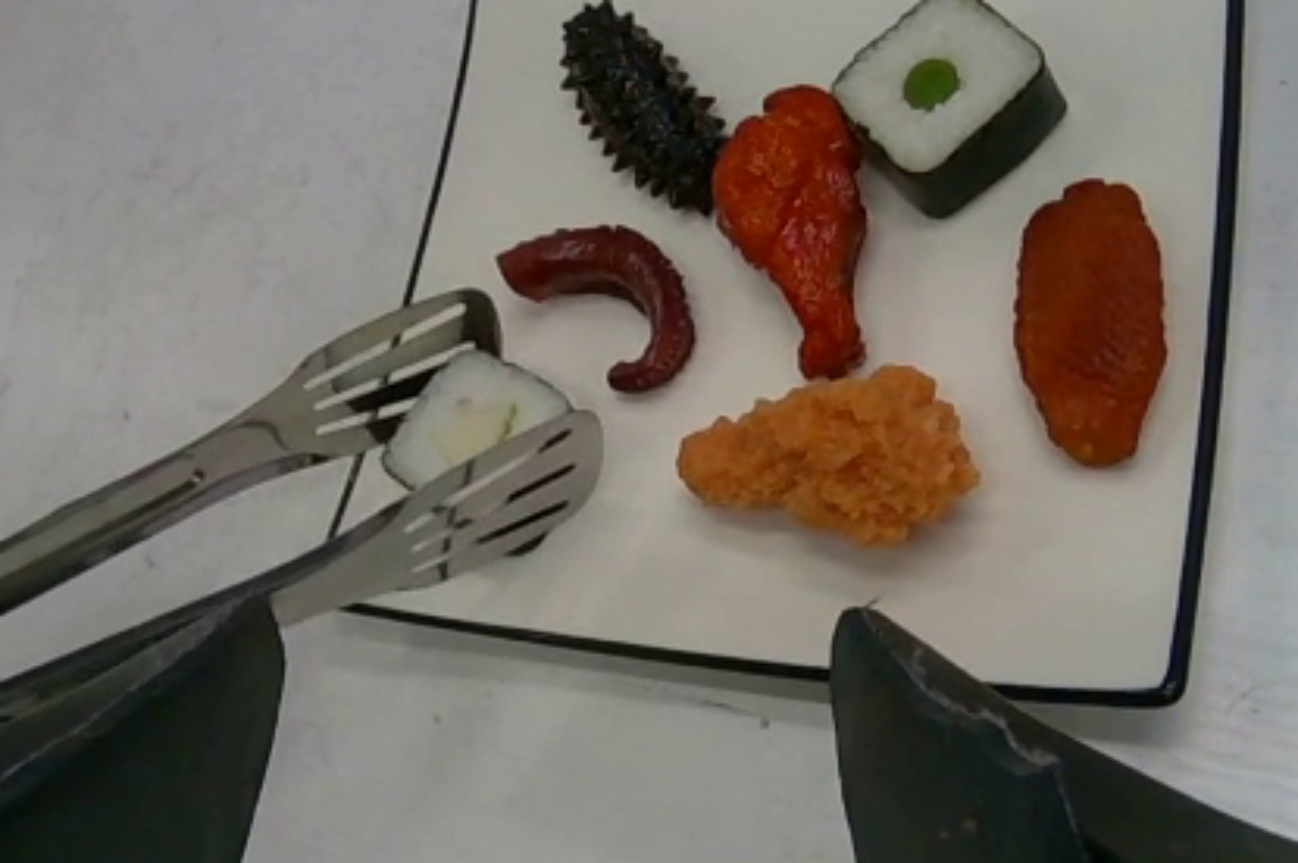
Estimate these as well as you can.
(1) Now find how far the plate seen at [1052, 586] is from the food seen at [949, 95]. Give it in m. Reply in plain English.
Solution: The actual distance between the food seen at [949, 95] and the plate seen at [1052, 586] is close to 0.119 m.
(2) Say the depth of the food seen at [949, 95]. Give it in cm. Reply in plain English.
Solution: The food seen at [949, 95] sits 29.0 cm from the camera.
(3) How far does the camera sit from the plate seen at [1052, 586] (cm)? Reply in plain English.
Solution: Measured from the camera, the plate seen at [1052, 586] is 26.1 cm away.
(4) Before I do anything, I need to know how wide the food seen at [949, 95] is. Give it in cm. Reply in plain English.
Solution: The breadth of the food seen at [949, 95] is about 4.2 cm.
